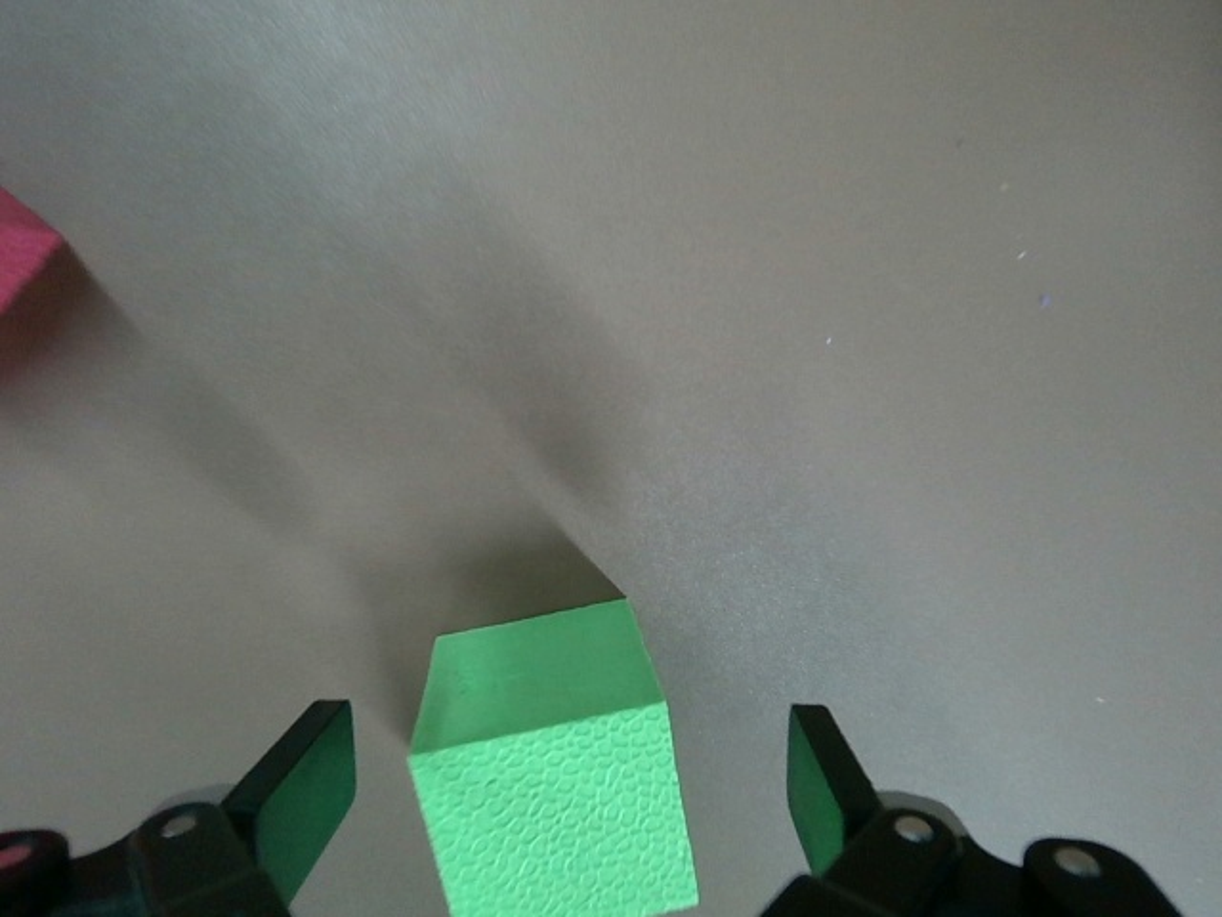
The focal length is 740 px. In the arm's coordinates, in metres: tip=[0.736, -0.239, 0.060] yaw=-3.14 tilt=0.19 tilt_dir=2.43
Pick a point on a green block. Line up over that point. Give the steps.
Green block: pixel (541, 763)
Where the gripper would land: (568, 729)
Error right in the image ~ -0.007 m
Error up in the image ~ -0.007 m
Image right, in the arm's axes = (cos(yaw), sin(yaw)) = (cos(-3.14), sin(-3.14)) = (-1.000, -0.002)
Image up, in the arm's axes = (-sin(yaw), cos(yaw)) = (0.002, -1.000)
Move = error right * image right + error up * image up = -0.007 * (-1.000, -0.002) + (-0.007) * (0.002, -1.000) = (0.007, 0.007) m
Target = tip + move = (0.736, -0.239) + (0.007, 0.007) = (0.743, -0.232) m
Length of the move = sqrt(0.007**2 + 0.007**2) = 0.010 m
Lined up already (within 0.02 m)? 0.010 < 0.02, so yes
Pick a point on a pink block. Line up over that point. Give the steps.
Pink block: pixel (27, 239)
Where the gripper would land: (568, 729)
Error right in the image ~ -0.125 m
Error up in the image ~ 0.114 m
Image right, in the arm's axes = (cos(yaw), sin(yaw)) = (cos(-3.14), sin(-3.14)) = (-1.000, -0.002)
Image up, in the arm's axes = (-sin(yaw), cos(yaw)) = (0.002, -1.000)
Move = error right * image right + error up * image up = -0.125 * (-1.000, -0.002) + 0.114 * (0.002, -1.000) = (0.125, -0.114) m
Target = tip + move = (0.736, -0.239) + (0.125, -0.114) = (0.861, -0.353) m
Length of the move = sqrt(0.125**2 + (-0.114)**2) = 0.169 m
Lined up already (within 0.02 m)? 0.169 >= 0.02, so no
